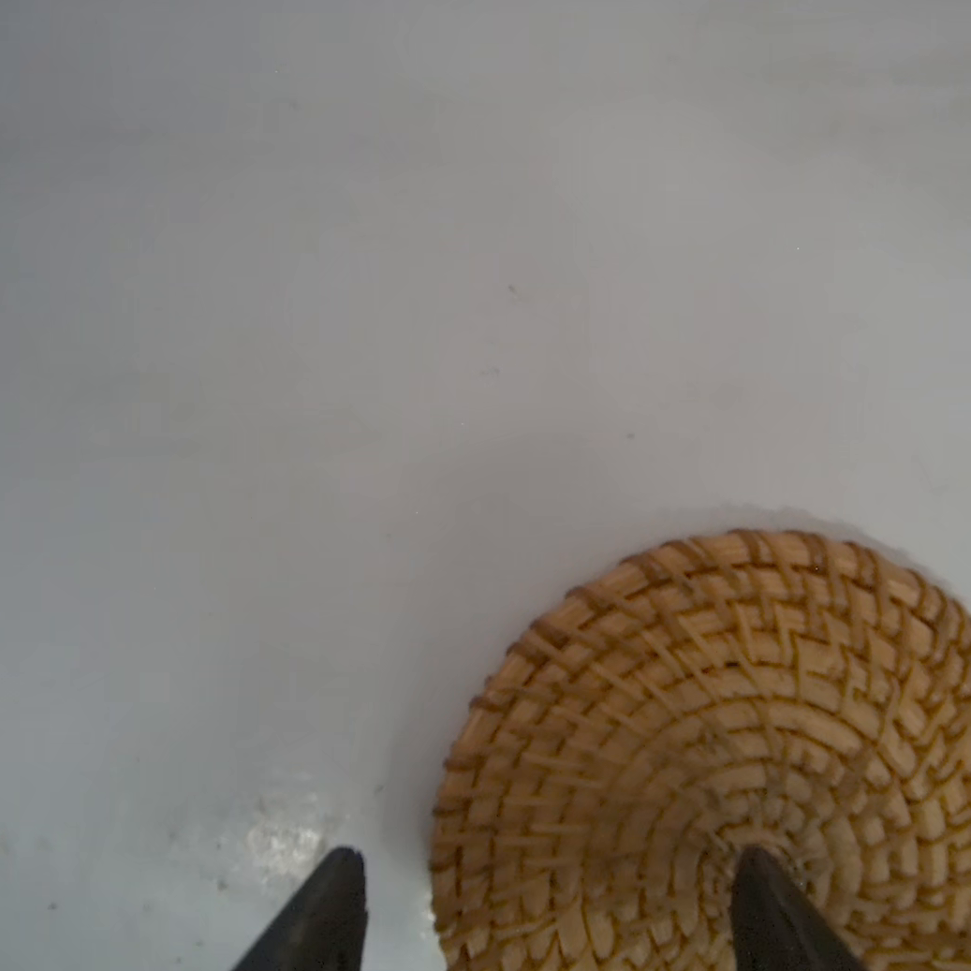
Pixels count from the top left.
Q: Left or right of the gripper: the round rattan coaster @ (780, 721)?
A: right
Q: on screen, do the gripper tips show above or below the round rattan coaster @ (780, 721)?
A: below
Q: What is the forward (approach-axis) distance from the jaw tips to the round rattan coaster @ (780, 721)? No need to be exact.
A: 2 centimeters
